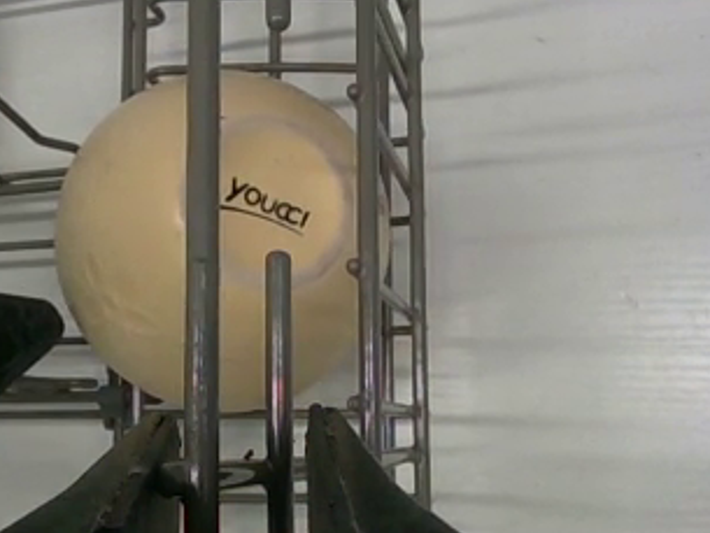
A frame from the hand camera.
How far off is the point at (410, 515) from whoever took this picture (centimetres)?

9.7 cm.

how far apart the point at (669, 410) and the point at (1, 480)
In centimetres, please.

26.7 cm.

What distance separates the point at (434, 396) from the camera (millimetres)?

348 mm.

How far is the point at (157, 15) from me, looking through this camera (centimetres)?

38.7 cm.

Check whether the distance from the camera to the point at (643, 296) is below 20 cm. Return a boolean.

False

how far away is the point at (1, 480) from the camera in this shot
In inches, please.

14.8 in.

